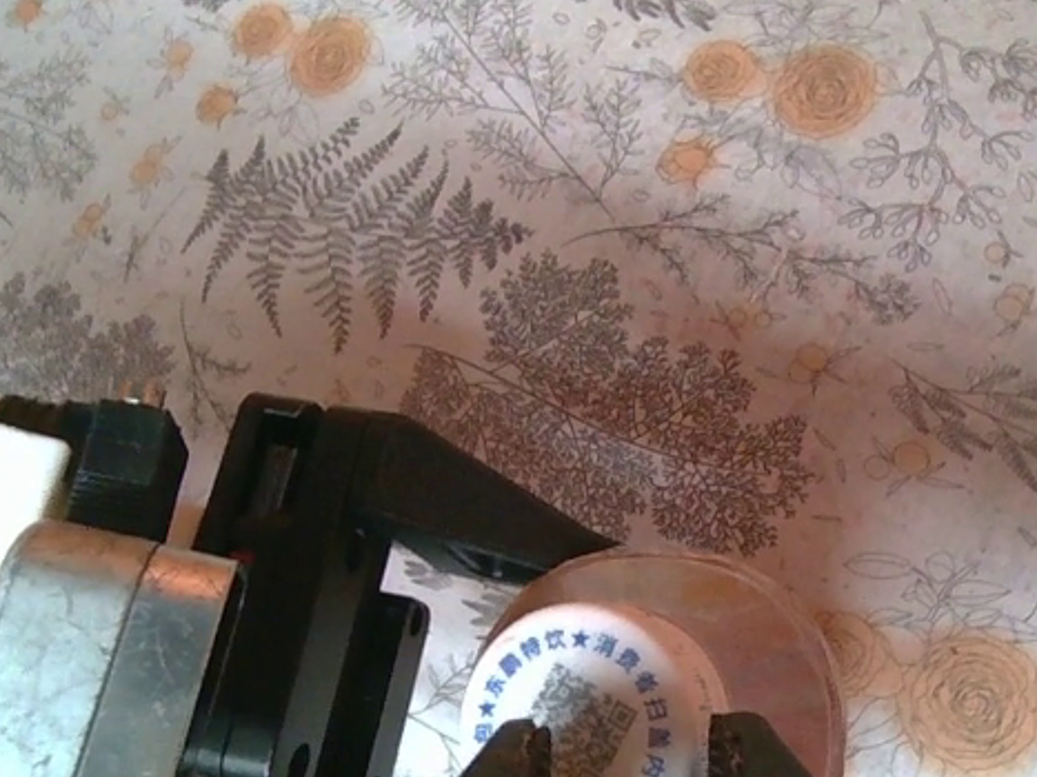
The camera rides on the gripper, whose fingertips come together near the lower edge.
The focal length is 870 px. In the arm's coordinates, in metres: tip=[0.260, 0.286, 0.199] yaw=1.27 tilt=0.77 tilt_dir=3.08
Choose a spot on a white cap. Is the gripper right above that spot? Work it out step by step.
White cap: at (622, 689)
Going straight down, the gripper lands at: (648, 755)
Gap right in the picture ≈ -0.003 m
Gap up in the picture ≈ 0.009 m
Picture right, in the arm's axes = (cos(yaw), sin(yaw)) = (cos(1.27), sin(1.27)) = (0.296, 0.955)
Picture up, in the arm's axes = (-sin(yaw), cos(yaw)) = (-0.955, 0.296)
Move = gap right × picture right + gap up × picture up = -0.003 × (0.296, 0.955) + 0.009 × (-0.955, 0.296) = (-0.009, 0.000) m
New position = tip + move = (0.260, 0.286) + (-0.009, 0.000) = (0.251, 0.286) m
Length of the move = √((-0.009)² + 0.000²) = 0.009 m
Lined up (within 0.02 m)? 0.009 < 0.02, so yes
